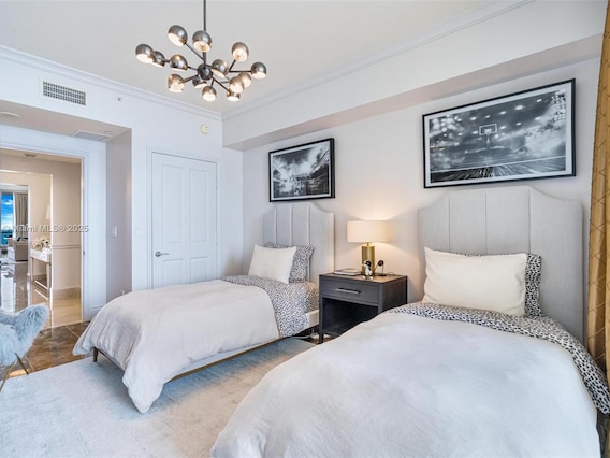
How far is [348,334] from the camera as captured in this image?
75.5 inches

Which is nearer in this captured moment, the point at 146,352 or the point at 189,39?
the point at 146,352

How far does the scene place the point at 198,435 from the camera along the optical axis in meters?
1.99

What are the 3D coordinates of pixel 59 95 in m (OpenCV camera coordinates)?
(-2.39, -1.30, 3.22)

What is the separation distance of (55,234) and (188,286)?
13.5 feet

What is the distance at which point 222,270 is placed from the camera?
4.78 meters

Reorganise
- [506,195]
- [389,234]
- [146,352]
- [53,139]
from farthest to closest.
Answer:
[53,139]
[389,234]
[506,195]
[146,352]

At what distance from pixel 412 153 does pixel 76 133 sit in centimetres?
381

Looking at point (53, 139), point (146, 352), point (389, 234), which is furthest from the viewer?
point (53, 139)

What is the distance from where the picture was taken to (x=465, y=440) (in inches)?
41.0

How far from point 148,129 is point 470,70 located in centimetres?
338

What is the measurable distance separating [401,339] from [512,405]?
2.04 ft

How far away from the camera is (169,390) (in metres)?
2.51

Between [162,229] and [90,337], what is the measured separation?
5.33 ft

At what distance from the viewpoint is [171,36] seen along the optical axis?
1.77 metres

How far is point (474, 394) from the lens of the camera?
4.01 ft

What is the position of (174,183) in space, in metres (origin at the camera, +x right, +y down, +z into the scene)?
(-1.65, -0.58, 4.23)

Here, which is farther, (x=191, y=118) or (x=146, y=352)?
(x=191, y=118)

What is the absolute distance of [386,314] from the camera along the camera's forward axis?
7.75 feet

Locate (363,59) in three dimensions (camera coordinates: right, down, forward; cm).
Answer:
(53, -154, 311)

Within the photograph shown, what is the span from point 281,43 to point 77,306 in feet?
15.7

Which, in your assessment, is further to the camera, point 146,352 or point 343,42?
point 343,42

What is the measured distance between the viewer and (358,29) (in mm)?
2667
